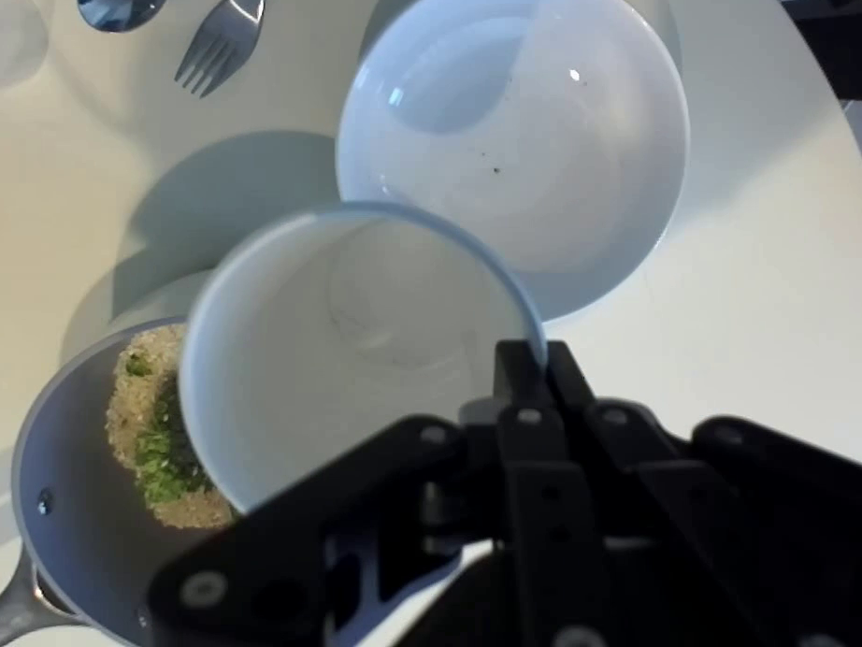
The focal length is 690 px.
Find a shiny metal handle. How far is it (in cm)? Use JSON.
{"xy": [20, 612], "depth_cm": 33.7}
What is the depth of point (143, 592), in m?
0.373
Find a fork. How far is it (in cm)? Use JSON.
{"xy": [227, 33], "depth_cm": 36.8}
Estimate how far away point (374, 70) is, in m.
0.336
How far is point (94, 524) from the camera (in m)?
0.363
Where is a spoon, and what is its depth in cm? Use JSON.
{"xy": [111, 7], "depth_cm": 34.1}
